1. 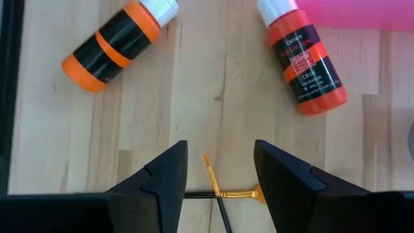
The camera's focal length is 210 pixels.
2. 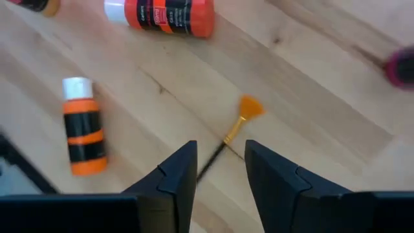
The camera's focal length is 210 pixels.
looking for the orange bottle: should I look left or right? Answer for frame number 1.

right

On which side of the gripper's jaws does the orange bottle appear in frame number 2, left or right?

left

